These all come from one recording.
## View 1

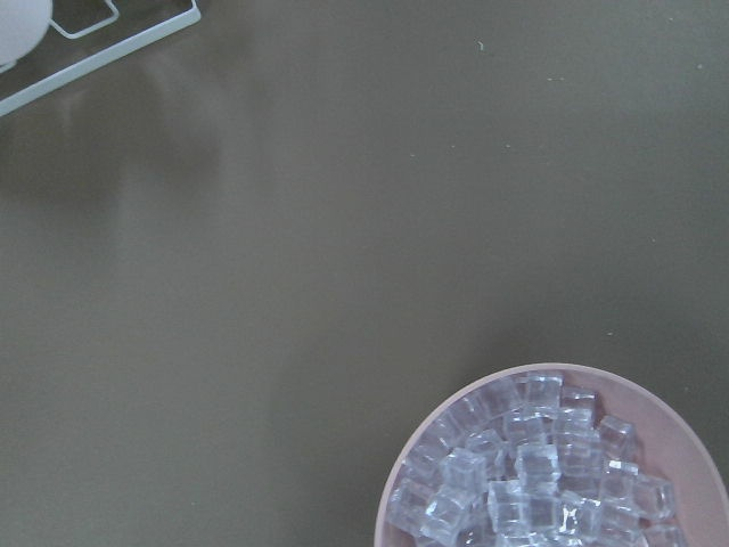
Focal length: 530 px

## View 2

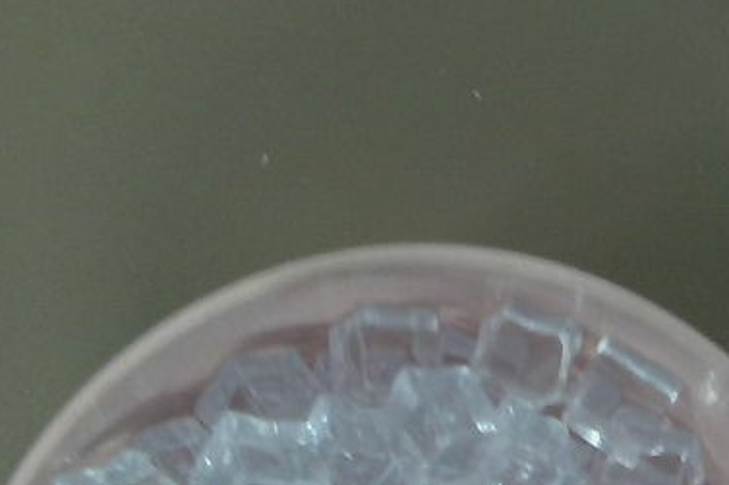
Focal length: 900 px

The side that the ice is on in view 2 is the right.
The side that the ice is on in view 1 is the right.
